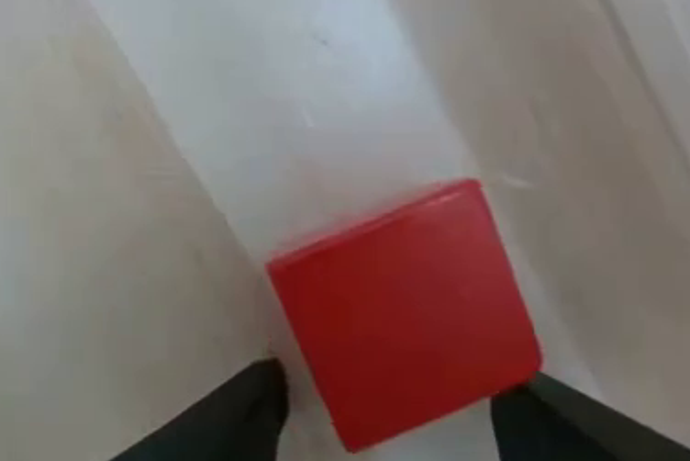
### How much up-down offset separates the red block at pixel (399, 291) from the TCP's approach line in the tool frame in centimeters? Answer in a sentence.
I'd say 2.5 centimetres up.

